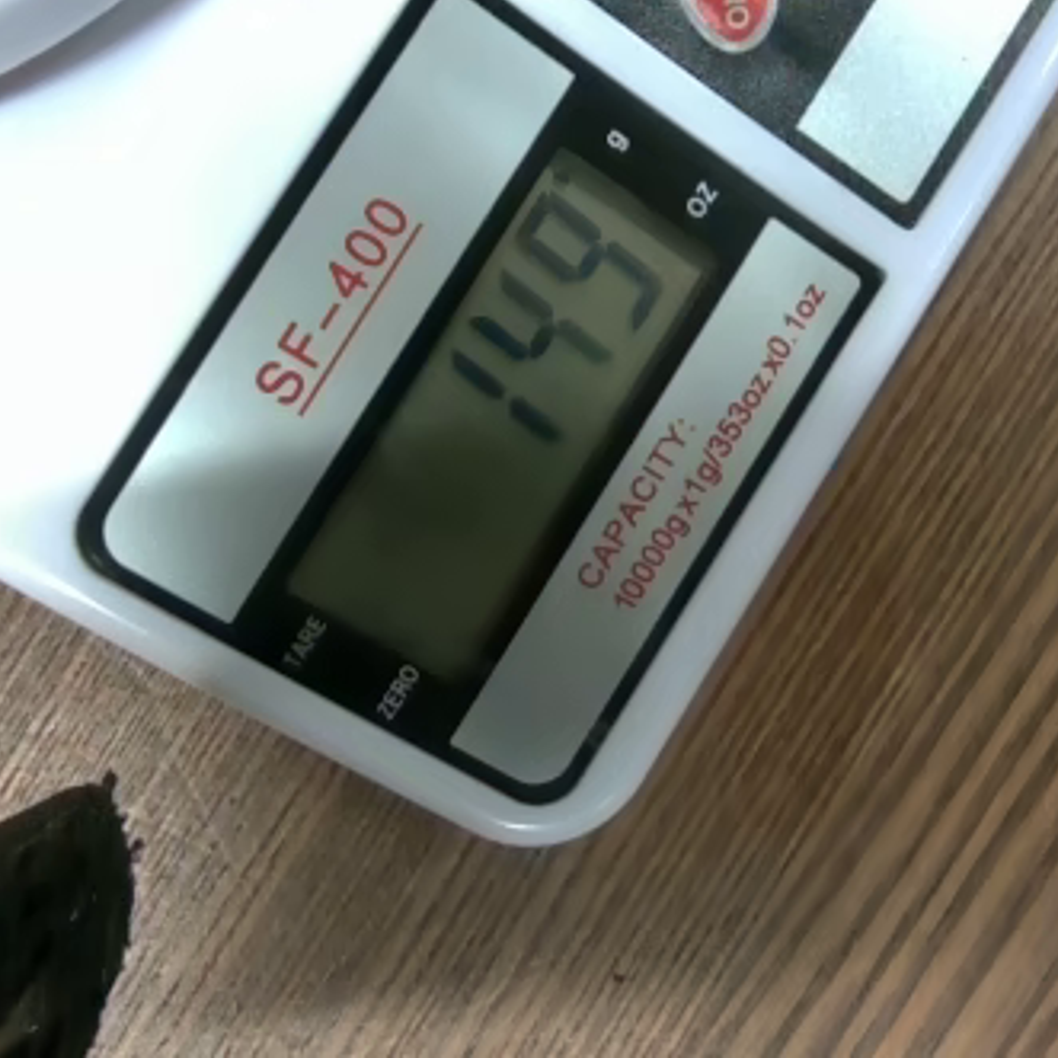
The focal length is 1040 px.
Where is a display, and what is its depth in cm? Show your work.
Position in the image: (429, 544)
Endpoints: (375, 638), (644, 207)
Apparent size = sqrt((644 - 375)**2 + (638 - 207)**2) = 508 px
True size ~ 5.1 cm
Depth = focal length * true size / apparent size = 1040 * 5.1 / 508 = 10.4 cm
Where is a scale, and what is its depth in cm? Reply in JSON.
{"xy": [353, 321], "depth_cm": 10.1}
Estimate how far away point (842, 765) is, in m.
0.13
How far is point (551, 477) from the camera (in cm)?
10.6
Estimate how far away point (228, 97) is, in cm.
9.7
